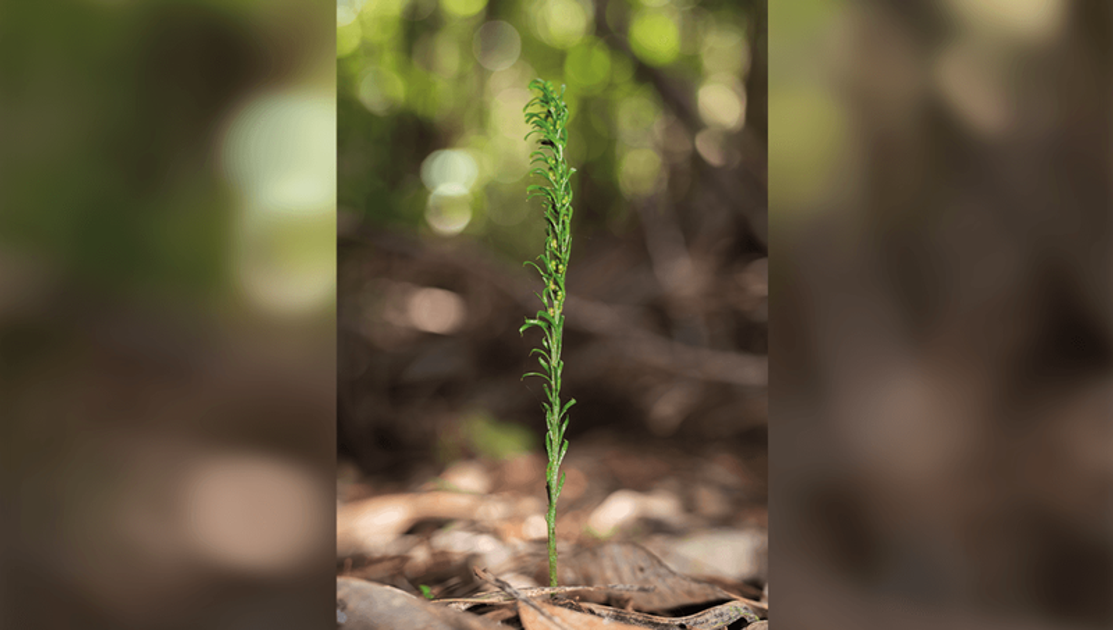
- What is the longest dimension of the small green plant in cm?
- 15.8 cm
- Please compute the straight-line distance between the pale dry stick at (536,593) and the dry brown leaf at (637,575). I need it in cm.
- 3.5 cm
